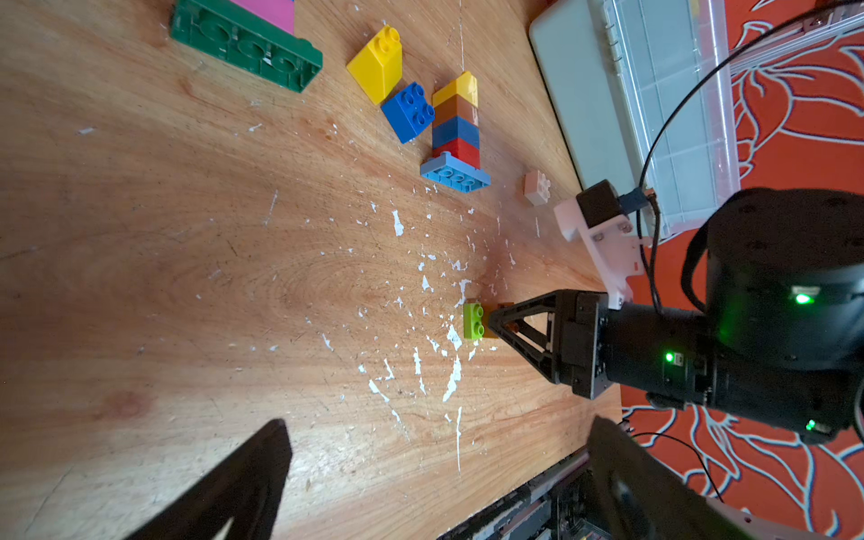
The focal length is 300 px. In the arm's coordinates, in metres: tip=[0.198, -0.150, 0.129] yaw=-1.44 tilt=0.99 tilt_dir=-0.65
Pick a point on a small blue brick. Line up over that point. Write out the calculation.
Small blue brick: at (409, 113)
Where the gripper would land: (289, 380)
Offset right in the picture ~ 0.069 m
Offset up in the picture ~ 0.181 m
Picture right, in the arm's axes = (cos(yaw), sin(yaw)) = (cos(-1.44), sin(-1.44)) = (0.130, -0.991)
Picture up, in the arm's axes = (-sin(yaw), cos(yaw)) = (0.991, 0.130)
Move = offset right * picture right + offset up * picture up = 0.069 * (0.130, -0.991) + 0.181 * (0.991, 0.130) = (0.188, -0.045) m
Target = tip + move = (0.198, -0.150) + (0.188, -0.045) = (0.386, -0.195) m
Length of the move = sqrt(0.188**2 + (-0.045)**2) = 0.193 m
Lined up before moving (within 0.02 m)? 0.193 >= 0.02, so no
